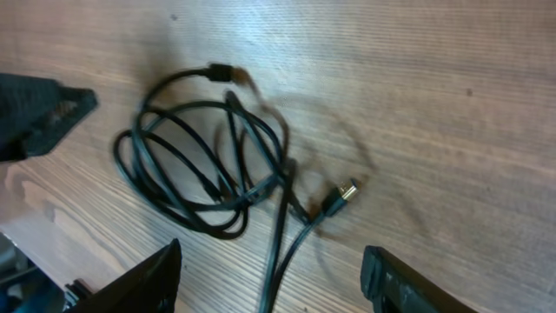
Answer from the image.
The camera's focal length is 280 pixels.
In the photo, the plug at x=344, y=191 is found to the right of the gripper.
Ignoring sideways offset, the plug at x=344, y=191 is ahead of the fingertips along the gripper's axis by 10.5 centimetres.
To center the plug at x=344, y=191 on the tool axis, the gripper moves 5.0 centimetres right and 3.8 centimetres down.
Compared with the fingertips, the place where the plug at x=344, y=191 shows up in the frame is higher.
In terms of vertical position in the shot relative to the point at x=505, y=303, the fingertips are further up.
